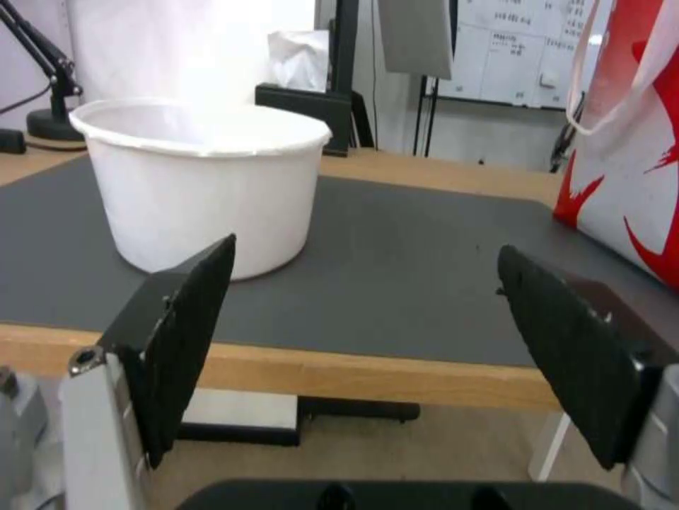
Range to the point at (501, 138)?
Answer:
120.8 in.
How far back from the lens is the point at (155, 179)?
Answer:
10.4 in.
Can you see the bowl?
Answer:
Yep.
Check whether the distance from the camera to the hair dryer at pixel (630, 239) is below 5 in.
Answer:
I'd need a view that shows the hair dryer, and this one doesn't.
